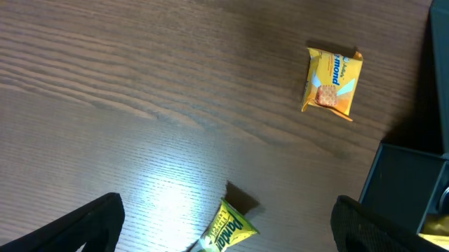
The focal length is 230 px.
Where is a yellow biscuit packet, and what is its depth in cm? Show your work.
Position in the image: (334, 69)
Edge pixels: (329, 108), (335, 54)
Size in the image = sqrt((335 - 329)^2 + (108 - 54)^2) = 54 px
True size: about 5.8 cm
Distance from the camera = focal length * true size / size in the image = 230 * 5.8 / 54 = 24.7 cm
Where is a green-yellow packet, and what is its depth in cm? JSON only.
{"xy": [229, 229], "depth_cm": 25.0}
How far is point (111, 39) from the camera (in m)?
0.264
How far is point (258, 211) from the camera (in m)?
0.284
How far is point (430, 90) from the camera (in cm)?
27.1
